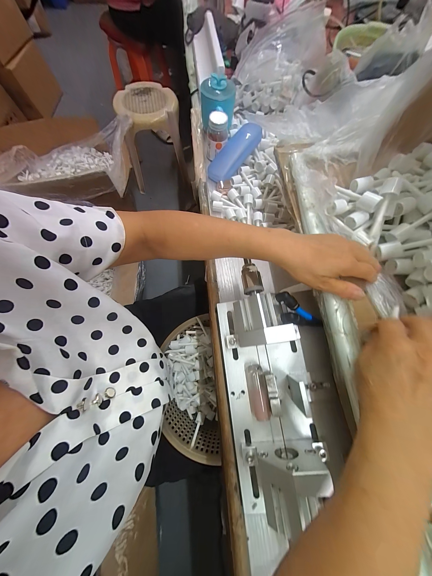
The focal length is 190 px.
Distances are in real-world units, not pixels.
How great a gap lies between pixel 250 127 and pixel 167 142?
1407 mm

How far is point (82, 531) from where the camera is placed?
122 mm

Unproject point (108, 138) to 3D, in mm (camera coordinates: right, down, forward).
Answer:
(-552, -771, 970)

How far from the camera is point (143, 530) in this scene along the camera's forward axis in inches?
22.16

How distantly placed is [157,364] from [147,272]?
0.949m

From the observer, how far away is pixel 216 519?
2.131 ft

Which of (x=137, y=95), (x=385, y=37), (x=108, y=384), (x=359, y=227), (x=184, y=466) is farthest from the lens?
(x=137, y=95)

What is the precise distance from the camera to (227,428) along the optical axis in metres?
0.274

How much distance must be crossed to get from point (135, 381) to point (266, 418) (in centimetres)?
17.7

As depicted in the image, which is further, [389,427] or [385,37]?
[385,37]

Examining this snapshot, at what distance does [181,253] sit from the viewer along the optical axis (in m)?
0.257

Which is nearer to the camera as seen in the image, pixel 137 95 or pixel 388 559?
pixel 388 559

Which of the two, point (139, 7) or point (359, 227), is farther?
point (139, 7)

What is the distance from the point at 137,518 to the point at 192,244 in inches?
31.05

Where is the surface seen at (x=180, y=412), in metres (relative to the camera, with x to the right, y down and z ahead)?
(-0.091, 0.325, 0.491)

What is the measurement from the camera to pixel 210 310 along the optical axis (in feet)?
1.114

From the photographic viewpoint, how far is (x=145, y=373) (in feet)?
0.707

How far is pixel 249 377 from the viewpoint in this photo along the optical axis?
0.278 m

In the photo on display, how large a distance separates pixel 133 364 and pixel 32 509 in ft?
0.365

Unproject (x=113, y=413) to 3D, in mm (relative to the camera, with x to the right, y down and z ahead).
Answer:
(-103, 125, 188)

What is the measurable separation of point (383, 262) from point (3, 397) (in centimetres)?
41.4

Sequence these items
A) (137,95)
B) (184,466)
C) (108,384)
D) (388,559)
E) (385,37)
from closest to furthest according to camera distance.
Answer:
(388,559)
(108,384)
(385,37)
(184,466)
(137,95)

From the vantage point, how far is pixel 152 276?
1107mm
